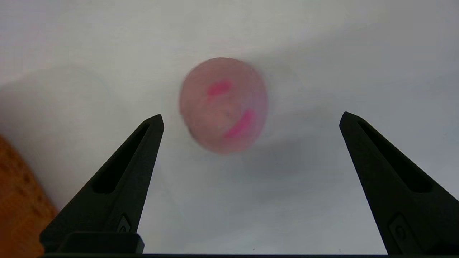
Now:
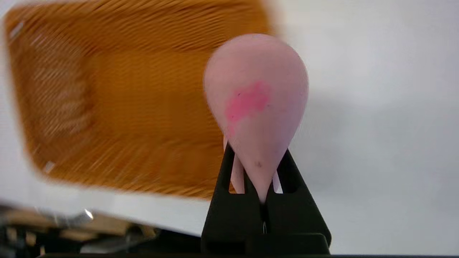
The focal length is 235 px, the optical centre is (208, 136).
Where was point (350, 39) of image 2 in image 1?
[222, 22]
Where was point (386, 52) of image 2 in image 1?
[274, 26]
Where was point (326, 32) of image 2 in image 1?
[187, 23]
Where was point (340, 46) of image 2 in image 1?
[212, 35]
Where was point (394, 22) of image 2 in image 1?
out of view
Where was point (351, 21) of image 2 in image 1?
out of view
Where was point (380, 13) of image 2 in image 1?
out of view
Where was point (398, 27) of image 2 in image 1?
out of view
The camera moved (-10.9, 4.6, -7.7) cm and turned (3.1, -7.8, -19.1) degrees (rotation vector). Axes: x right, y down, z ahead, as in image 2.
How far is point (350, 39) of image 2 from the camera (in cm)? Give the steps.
Same point in image 1: (222, 22)
Lens distortion: too large to triangulate
Depth ≈ 28.1 cm
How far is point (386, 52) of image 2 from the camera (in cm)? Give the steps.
Same point in image 1: (274, 26)
Lens distortion: too large to triangulate
Depth ≈ 28.0 cm
